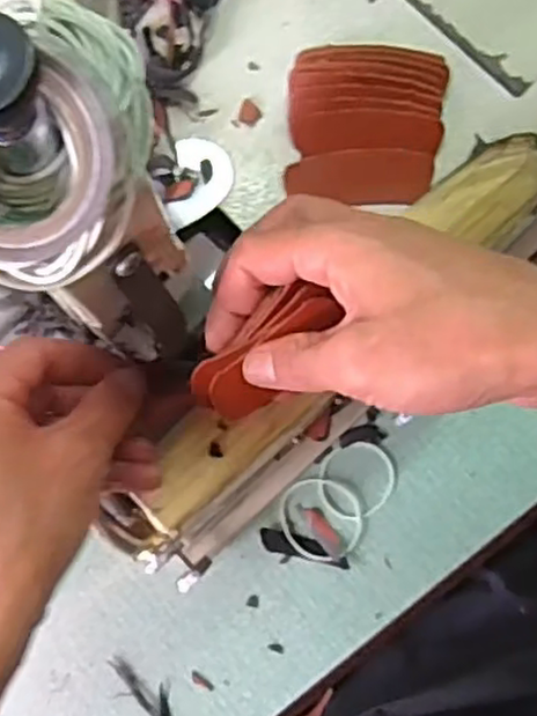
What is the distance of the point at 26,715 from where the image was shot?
47.9 cm

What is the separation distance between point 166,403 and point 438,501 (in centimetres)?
22.0

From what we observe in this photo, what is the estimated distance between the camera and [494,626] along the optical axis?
0.51m

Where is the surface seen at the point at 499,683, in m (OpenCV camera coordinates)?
(0.131, 0.188, 0.473)

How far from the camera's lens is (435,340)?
26.3cm

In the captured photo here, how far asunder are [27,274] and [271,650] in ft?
1.14

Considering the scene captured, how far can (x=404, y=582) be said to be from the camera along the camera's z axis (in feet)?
1.62

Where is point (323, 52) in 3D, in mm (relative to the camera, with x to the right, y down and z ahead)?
(23, -139, 370)

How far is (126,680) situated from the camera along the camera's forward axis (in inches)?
18.94

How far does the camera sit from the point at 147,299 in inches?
10.52

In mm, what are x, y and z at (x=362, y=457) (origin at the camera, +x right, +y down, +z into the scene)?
(57, 62, 502)

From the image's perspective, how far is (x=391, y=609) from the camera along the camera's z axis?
0.49m

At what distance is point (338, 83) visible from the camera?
1.189ft

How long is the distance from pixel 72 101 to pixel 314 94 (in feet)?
0.71

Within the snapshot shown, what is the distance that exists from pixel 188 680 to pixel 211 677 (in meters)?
0.01

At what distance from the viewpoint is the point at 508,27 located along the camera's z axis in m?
0.39

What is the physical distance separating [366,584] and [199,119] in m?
0.29
